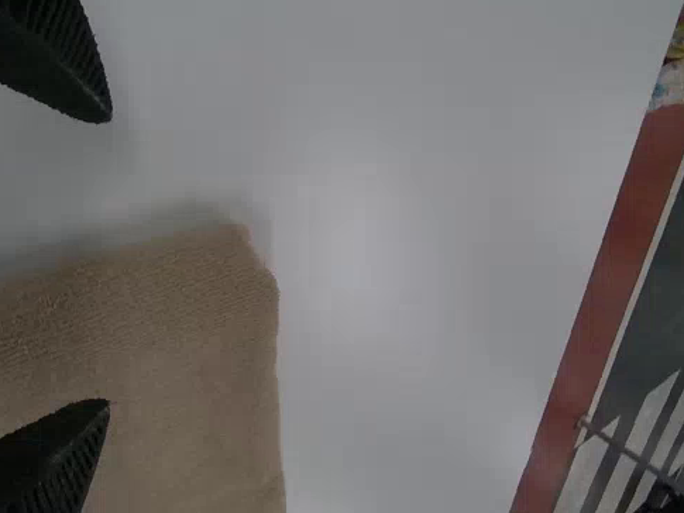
> Guess how far the spot at (507, 68) is from the lens. Answer in a sentence.
I'd say 15.2 inches.
> Guess how far the spot at (621, 312) is from the lens. Answer in a sentence.
I'd say 124.2 inches.
> Guess how far the spot at (679, 54) is from the lens. Answer in a sentence.
I'd say 68.5 inches.
> Guess how far the spot at (508, 271) is from the lens. Answer in a sentence.
I'd say 19.8 inches.
> Guess how far the spot at (593, 241) is from the lens. Answer in a sentence.
I'd say 22.6 inches.
> Guess how far the spot at (277, 97) is from the lens. Answer in a sentence.
I'd say 11.2 inches.
> I want to know how far the spot at (129, 231) is from the camera. Tell me briefly.
Around 10.4 inches.
